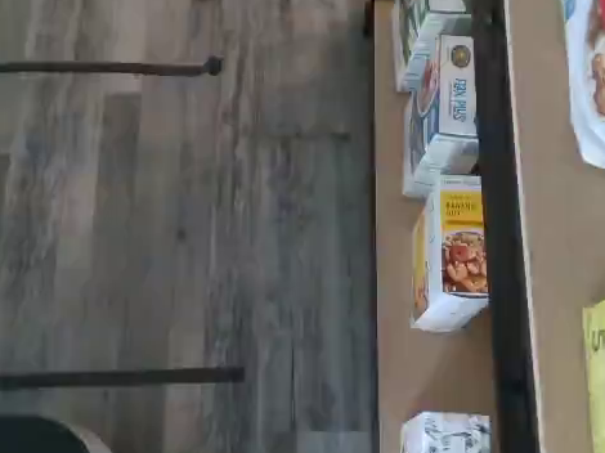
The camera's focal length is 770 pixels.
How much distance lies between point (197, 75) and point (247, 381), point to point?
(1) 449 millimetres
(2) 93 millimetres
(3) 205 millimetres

1

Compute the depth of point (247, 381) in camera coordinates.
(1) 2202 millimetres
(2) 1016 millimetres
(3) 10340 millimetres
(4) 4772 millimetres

2

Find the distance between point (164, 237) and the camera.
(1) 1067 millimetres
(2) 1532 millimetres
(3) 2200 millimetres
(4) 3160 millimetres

1

